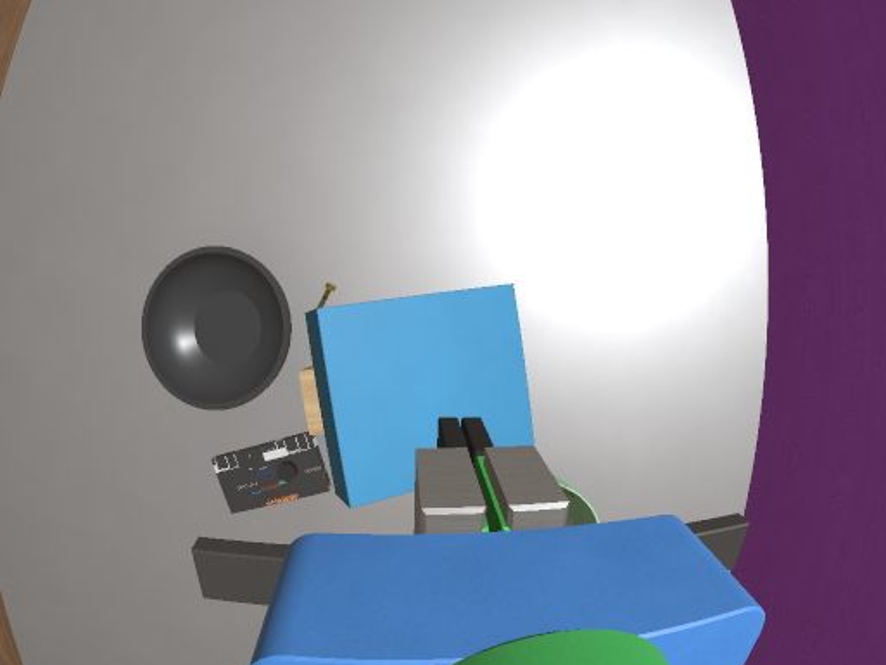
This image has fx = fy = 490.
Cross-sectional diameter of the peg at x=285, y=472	1.4 centimetres
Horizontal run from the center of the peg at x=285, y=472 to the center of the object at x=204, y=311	11.7 centimetres
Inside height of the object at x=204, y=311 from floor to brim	3.2 centimetres
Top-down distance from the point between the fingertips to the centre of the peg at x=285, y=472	12.8 centimetres
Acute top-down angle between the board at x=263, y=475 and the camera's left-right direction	17 degrees
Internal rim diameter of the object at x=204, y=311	10.9 centimetres
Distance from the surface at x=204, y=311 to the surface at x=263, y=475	13.4 centimetres
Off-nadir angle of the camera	4 degrees
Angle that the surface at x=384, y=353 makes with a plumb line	66 degrees
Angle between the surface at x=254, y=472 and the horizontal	0 degrees
